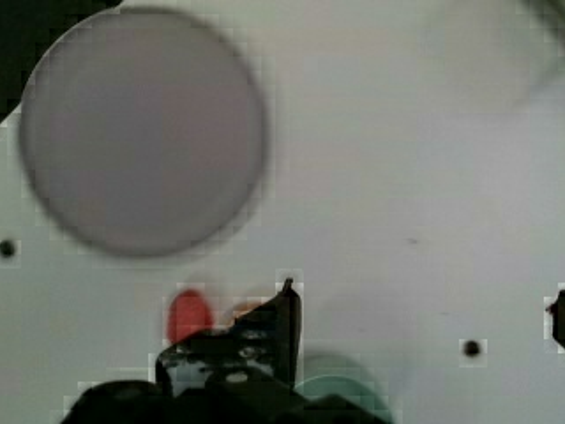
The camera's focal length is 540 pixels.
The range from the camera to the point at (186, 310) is 21.2 inches.
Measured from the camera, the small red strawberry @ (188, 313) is 21.2 inches away.
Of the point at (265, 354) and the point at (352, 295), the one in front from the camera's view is the point at (265, 354).
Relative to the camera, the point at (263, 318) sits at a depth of 5.3 inches.
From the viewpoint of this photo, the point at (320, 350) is 21.0 inches away.
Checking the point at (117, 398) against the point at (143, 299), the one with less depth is the point at (117, 398).
